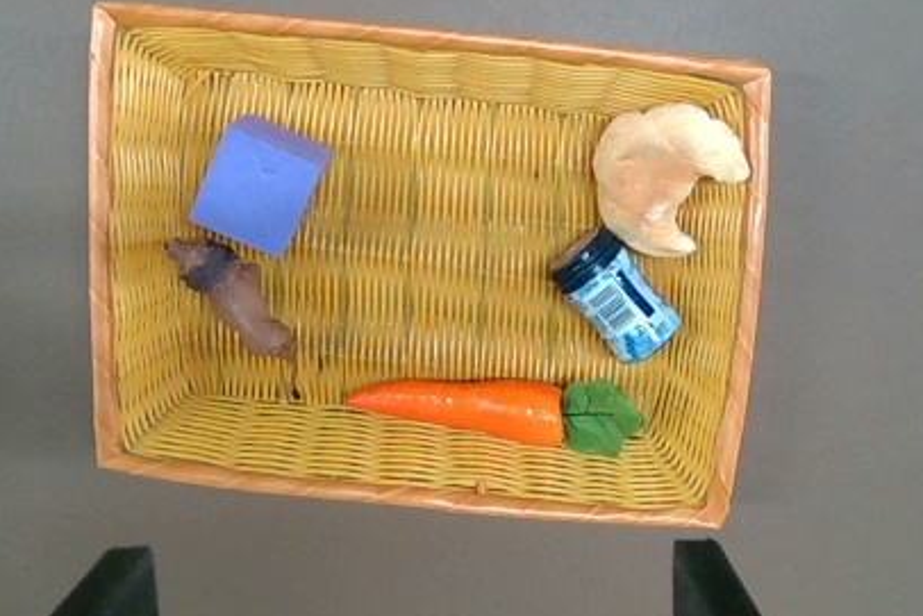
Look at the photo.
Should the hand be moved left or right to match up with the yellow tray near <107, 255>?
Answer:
left
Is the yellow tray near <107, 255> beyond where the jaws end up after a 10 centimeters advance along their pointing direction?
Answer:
Yes.
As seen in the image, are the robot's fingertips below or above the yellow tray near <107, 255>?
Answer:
Below.
